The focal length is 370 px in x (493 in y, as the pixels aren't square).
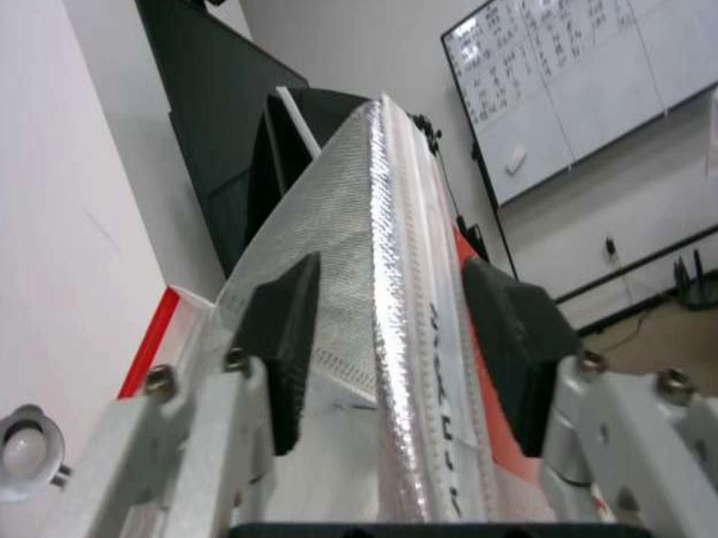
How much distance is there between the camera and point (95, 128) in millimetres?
874

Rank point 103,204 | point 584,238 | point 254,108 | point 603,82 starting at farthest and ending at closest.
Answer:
point 584,238, point 603,82, point 254,108, point 103,204

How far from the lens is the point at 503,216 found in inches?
100.81

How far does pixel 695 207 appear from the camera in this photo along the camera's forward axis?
2.287 meters

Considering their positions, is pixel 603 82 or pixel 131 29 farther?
pixel 603 82

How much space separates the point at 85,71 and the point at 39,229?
1.087 feet

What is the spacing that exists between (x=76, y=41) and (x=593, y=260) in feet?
9.066

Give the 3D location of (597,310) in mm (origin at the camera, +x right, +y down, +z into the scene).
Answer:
(1613, 209, 2494)

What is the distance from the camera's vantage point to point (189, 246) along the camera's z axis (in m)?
0.984

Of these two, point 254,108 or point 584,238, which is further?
point 584,238

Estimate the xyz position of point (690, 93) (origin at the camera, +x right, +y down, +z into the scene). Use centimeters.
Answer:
(178.1, -70.9, 197.2)

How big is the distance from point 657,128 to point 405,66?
5.230ft

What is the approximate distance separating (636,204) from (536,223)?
60.1cm

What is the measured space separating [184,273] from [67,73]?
43.6 cm

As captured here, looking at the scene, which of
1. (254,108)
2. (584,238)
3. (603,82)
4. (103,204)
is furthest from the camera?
(584,238)

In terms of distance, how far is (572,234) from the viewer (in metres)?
2.475

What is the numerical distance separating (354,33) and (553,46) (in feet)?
4.109

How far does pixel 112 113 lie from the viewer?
89.1 centimetres

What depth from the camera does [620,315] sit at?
246.4 cm

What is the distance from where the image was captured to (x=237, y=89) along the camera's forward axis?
99.9 cm

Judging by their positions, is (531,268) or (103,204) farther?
(531,268)

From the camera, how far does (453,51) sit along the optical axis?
221.2 cm

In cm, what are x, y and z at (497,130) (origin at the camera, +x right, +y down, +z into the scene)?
(82.9, -62.1, 221.6)
